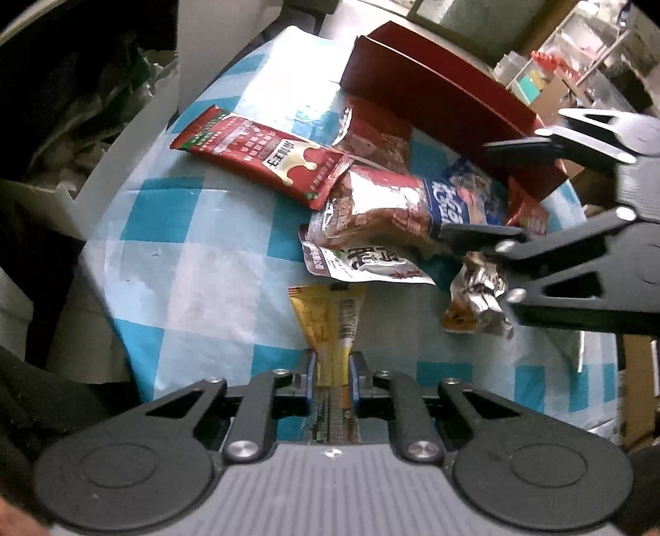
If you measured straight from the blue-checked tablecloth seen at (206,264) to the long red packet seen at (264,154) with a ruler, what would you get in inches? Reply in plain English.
roughly 3.6 inches

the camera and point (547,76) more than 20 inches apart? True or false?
True

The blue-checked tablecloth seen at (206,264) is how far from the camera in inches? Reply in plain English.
The blue-checked tablecloth seen at (206,264) sits about 7.1 inches away.

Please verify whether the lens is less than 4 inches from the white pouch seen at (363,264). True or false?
False

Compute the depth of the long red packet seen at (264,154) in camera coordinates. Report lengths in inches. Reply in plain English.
Depth: 8.1 inches.

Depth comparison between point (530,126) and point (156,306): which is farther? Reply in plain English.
Farther: point (530,126)

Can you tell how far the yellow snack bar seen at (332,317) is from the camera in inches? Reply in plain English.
The depth is 6.3 inches.

